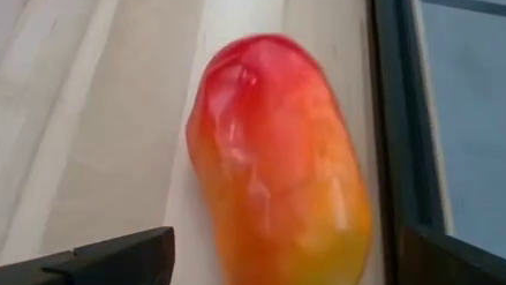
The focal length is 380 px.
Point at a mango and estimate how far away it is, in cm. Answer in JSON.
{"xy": [280, 185], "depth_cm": 10.9}
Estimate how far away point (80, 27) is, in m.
0.192
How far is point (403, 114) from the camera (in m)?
0.178
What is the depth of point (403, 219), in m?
0.156
